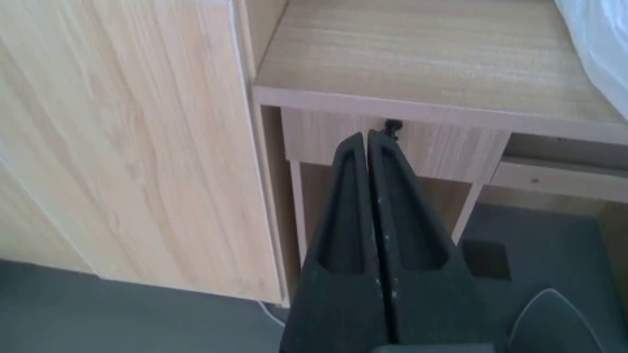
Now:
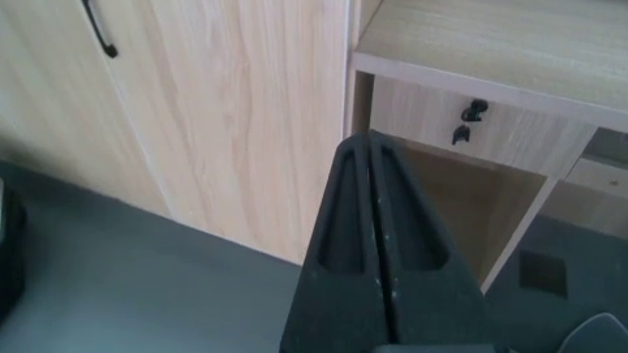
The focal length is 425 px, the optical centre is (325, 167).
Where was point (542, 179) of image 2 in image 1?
[468, 185]
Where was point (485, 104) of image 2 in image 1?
[399, 123]
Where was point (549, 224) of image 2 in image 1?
[482, 209]
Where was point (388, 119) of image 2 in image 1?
[303, 149]
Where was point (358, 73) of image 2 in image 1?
[263, 107]
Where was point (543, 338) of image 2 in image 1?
[495, 325]
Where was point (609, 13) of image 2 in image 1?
[506, 10]
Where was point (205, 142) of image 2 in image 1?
[112, 195]
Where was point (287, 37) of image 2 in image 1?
[176, 78]
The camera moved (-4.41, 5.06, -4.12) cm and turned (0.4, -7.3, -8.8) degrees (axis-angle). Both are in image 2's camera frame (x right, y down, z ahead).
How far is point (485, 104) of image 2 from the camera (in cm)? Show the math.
In image 1: (399, 123)
Lens distortion: small
Corrected for the turn = (399, 123) rotated by (-0.4, 7.3, 8.8) degrees = (462, 141)
Parallax in y = 141 - 104 = 37 px
Pixels from centre = 141 - 167 = -26 px
Depth = (focal length · move down - pixels from centre · move ahead) / parallax = (425 · 5.06 - (-26) · (-4.12)) / 37 = (2150.5 - 107.12) / 37 = 2043.38 / 37 = 55.2 cm
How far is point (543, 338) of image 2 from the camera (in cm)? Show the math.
In image 1: (495, 325)
Lens distortion: small
Corrected for the turn = (495, 325) rotated by (-0.4, 7.3, 8.8) degrees = (533, 368)
Parallax in y = 368 - 338 = 30 px
Pixels from centre = 368 - 167 = 201 px
Depth = (focal length · move down - pixels from centre · move ahead) / parallax = (425 · 5.06 - 201 · (-4.12)) / 30 = (2150.5 - (-828.12)) / 30 = 2978.62 / 30 = 99.3 cm
